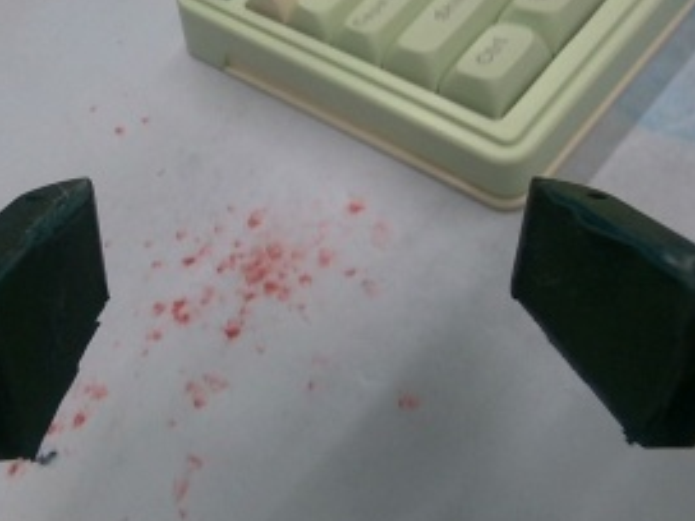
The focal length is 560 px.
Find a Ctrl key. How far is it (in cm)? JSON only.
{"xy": [502, 62], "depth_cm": 13.2}
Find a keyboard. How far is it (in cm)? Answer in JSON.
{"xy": [458, 49], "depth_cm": 14.2}
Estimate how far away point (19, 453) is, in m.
0.075
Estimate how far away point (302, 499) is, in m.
0.129
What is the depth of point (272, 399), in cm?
14.4
